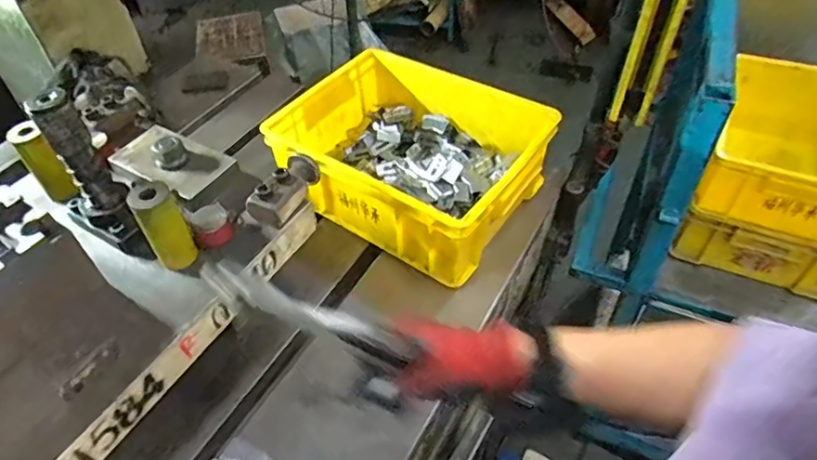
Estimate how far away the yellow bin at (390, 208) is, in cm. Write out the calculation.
Endpoints: (306, 91), (515, 211)
True size ≈ 35.0 cm
Apparent size = √((515 - 306)² + (211 - 91)²) = 241 px
Focal length ≈ 530 px
Depth = focal length × true size / apparent size = 530 × 35.0 / 241 = 77.0 cm
